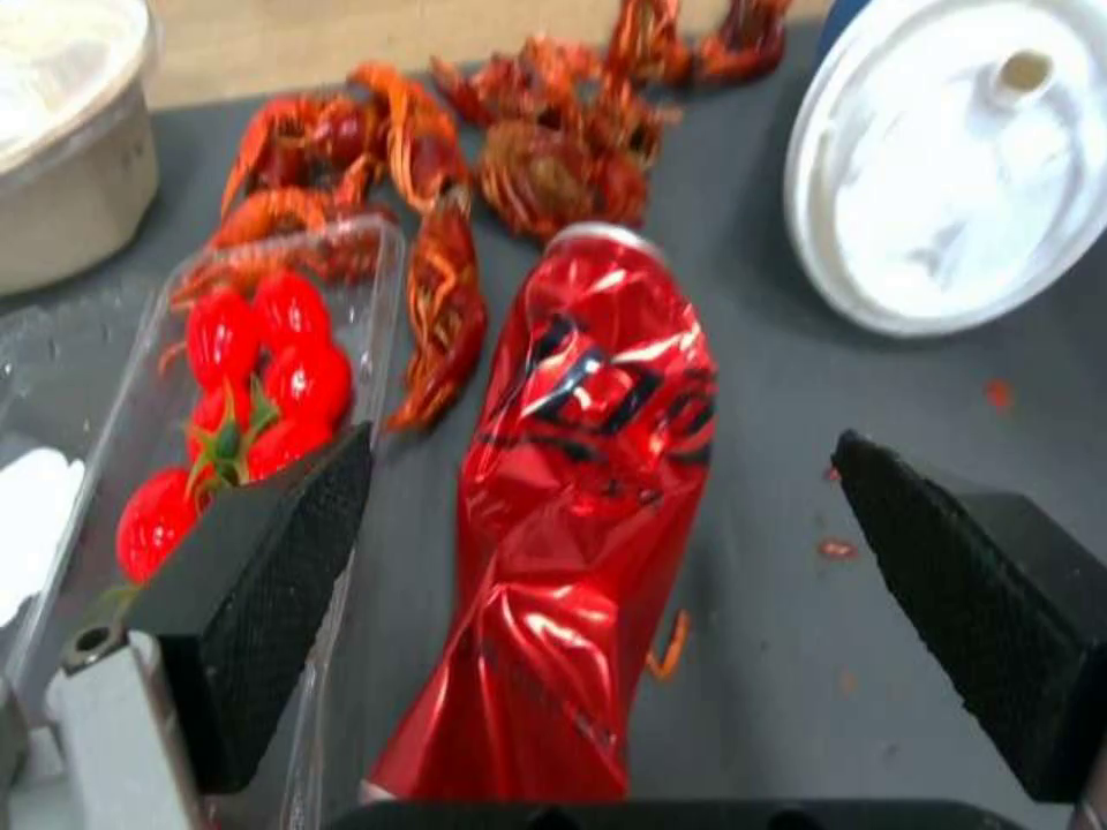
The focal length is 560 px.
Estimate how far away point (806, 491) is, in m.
0.180
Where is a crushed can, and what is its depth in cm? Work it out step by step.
Pixel: (577, 506)
Opposite edges: (457, 501), (678, 567)
Apparent size = √((678 − 457)² + (567 − 501)²) = 231 px
True size ≈ 6.1 cm
Depth = focal length × true size / apparent size = 560 × 6.1 / 231 = 14.8 cm
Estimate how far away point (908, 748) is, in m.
0.144
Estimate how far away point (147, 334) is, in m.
0.243
